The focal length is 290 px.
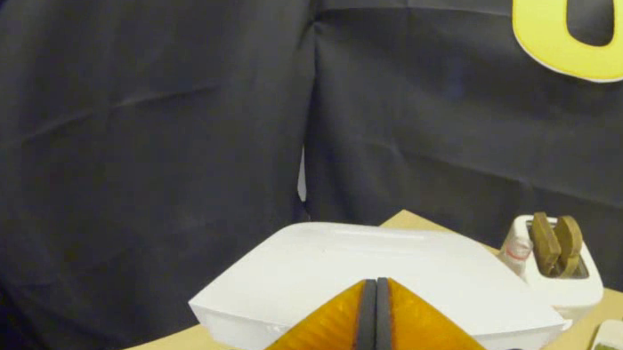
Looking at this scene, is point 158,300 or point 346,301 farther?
point 158,300

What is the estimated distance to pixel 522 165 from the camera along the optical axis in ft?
1.581

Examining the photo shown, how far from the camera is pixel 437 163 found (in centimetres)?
62.4

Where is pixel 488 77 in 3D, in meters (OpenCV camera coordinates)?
(0.364, -0.237, 0.482)

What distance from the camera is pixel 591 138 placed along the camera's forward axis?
13.85 inches

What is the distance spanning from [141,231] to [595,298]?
3.038 feet

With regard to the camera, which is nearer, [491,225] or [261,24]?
[491,225]

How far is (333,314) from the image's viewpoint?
110mm

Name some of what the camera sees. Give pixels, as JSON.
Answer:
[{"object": "white rice cooker", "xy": [377, 250]}]

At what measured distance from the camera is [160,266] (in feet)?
2.287

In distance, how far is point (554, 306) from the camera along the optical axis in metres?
0.219

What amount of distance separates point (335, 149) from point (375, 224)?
278 millimetres

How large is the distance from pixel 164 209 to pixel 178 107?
0.942 feet

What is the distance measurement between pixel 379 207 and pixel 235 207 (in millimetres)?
418

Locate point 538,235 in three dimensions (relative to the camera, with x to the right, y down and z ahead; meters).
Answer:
(0.337, 0.115, 0.323)

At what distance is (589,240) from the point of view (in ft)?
1.278

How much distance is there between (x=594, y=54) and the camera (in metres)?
0.283

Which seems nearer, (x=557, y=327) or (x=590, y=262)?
(x=557, y=327)
